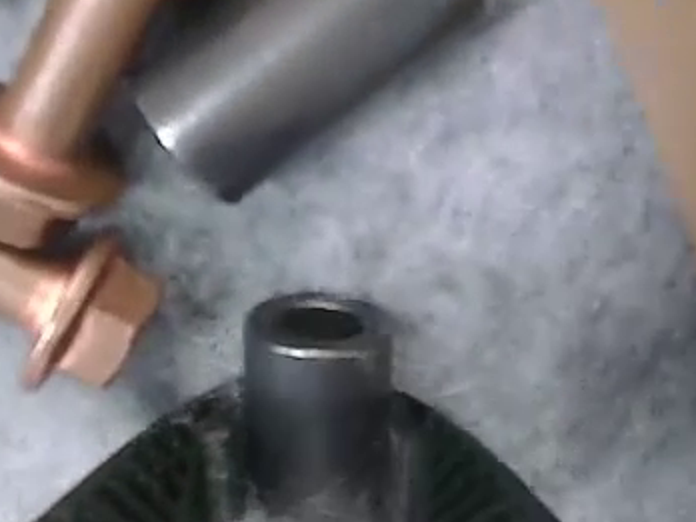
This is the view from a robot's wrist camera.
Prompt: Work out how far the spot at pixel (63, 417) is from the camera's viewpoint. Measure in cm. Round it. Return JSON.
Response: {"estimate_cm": 12}

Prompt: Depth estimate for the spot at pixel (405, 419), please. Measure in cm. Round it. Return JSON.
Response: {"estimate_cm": 12}

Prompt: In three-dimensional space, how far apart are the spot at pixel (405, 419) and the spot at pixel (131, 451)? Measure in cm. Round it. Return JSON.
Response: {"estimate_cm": 3}

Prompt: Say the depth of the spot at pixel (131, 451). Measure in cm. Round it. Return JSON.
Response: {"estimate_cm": 11}

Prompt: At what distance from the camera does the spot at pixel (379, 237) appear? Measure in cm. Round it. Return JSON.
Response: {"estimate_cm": 11}

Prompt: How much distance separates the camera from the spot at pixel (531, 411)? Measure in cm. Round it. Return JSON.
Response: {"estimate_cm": 12}

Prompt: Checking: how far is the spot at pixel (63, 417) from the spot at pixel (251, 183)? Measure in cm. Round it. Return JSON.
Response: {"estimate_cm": 4}

